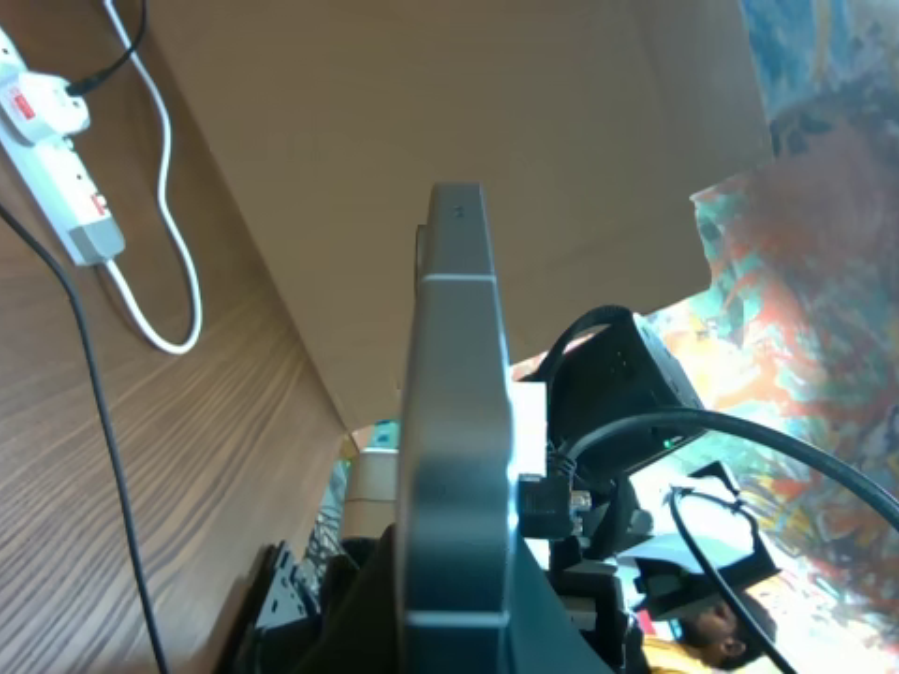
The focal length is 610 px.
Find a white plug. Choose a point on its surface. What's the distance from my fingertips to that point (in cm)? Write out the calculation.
Where the fingertips would meet: pixel (444, 553), depth ≈ 9.5 cm
White plug: pixel (44, 111), depth ≈ 46.0 cm
Ahead = object depth − fingertip depth = 46.0 − 9.5 = 36.5 cm
Right of the fingertips ≈ -31.1 cm
Down from the fingertips ≈ -20.8 cm
Total distance = √(ahead² + right² + down²) = √(36.5² + (-31.1)² + (-20.8)²) = 52.3 cm
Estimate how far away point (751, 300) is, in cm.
243.5
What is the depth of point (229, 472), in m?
0.628
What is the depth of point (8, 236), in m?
0.449
